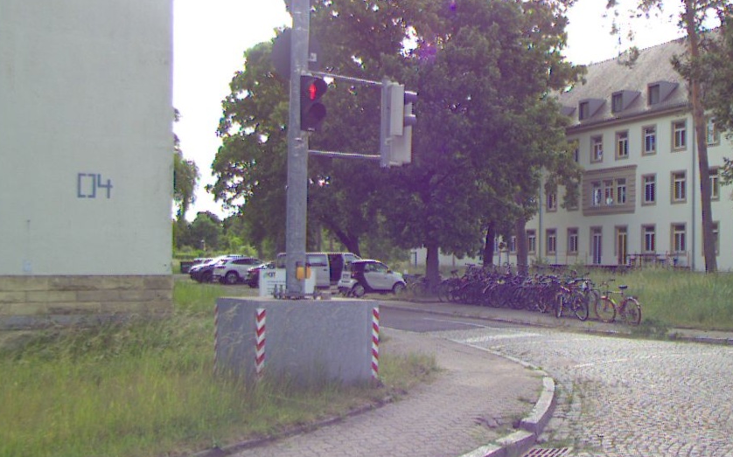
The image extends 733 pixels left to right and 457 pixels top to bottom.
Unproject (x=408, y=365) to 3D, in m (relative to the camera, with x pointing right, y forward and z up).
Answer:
(0.53, 10.69, -1.65)

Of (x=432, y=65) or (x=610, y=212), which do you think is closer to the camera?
(x=432, y=65)

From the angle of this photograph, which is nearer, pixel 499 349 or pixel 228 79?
pixel 499 349

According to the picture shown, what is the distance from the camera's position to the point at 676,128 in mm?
58820

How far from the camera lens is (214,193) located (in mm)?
58130

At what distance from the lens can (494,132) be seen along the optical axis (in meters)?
29.3

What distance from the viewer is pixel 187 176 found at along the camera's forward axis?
37.7 m

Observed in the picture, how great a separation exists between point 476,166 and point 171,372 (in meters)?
25.9

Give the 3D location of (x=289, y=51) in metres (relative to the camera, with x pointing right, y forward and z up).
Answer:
(-0.84, 9.81, 1.91)

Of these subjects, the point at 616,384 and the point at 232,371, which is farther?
the point at 616,384

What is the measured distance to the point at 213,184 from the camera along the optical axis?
57.8 metres

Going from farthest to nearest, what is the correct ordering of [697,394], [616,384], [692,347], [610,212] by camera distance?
[610,212]
[692,347]
[616,384]
[697,394]

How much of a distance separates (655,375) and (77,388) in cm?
742

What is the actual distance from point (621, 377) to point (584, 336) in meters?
4.72

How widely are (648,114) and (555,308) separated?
144 feet

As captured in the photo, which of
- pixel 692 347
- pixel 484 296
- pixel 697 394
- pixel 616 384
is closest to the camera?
pixel 697 394

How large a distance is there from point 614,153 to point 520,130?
3807cm

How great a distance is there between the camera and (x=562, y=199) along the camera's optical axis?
203 feet

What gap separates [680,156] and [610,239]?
9053mm

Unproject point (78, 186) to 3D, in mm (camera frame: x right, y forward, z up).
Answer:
(-5682, 17671, 798)

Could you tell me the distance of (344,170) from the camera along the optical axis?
2946 centimetres

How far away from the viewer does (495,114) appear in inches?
1129

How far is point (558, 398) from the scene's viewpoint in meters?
9.93
